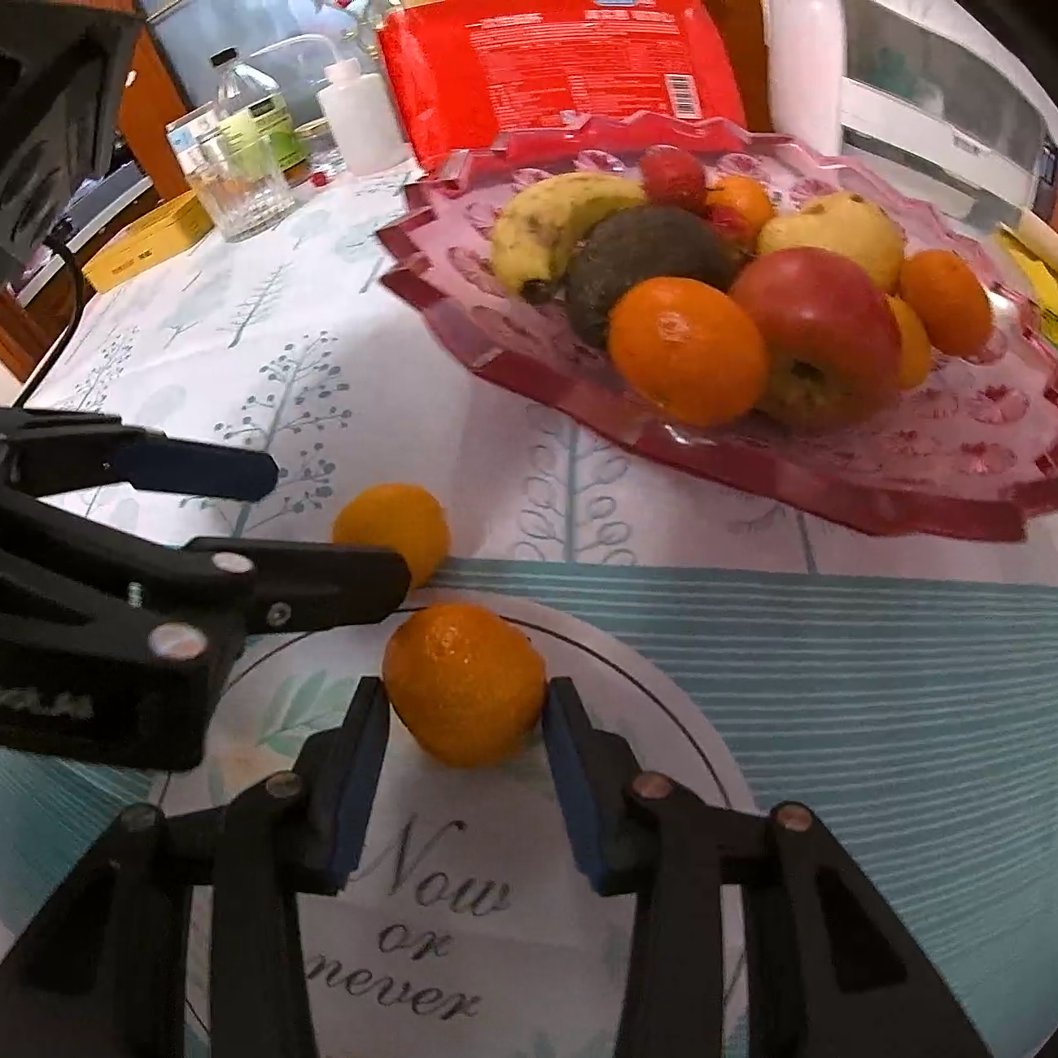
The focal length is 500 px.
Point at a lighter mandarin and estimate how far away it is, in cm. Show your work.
Pixel: (395, 530)
Endpoints: (352, 499), (447, 554)
Span in pixels = √((447 − 352)² + (554 − 499)²) = 110 px
Real span ≈ 3.2 cm
Depth = focal length × real span ÷ span in pixels = 500 × 3.2 ÷ 110 = 14.5 cm
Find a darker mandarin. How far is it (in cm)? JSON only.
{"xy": [463, 684], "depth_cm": 10.3}
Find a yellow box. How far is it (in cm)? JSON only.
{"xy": [154, 237], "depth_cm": 37.5}
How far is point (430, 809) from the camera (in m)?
0.13
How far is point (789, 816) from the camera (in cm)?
6.3
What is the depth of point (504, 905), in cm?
11.0
